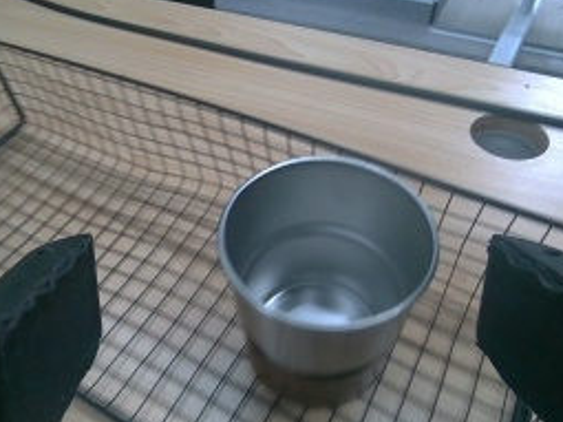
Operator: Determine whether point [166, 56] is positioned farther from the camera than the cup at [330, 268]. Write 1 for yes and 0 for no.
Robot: 1
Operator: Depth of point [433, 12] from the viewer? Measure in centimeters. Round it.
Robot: 170 cm
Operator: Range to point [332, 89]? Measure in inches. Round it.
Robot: 15 in
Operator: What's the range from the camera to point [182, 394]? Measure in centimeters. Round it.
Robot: 22 cm
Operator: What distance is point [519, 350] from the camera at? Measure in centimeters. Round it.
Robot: 8 cm
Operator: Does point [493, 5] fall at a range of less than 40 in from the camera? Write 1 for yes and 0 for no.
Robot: 0
